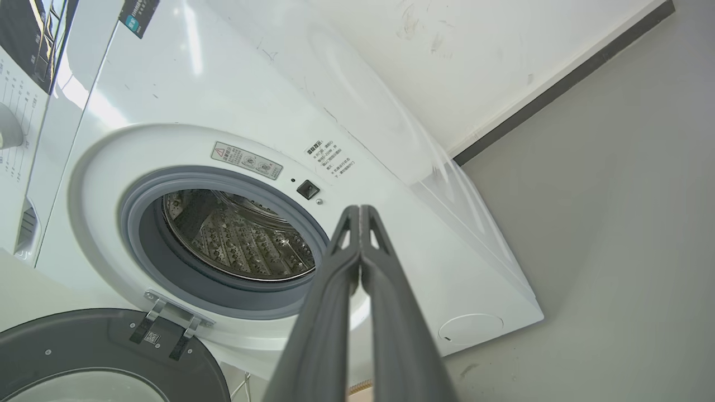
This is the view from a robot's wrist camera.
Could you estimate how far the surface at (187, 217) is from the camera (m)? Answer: 0.621
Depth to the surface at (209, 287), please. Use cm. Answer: 54.8
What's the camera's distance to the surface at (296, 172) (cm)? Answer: 34.2
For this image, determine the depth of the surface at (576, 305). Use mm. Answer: 467
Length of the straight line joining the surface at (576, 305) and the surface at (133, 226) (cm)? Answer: 74.4
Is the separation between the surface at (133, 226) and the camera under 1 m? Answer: Yes.
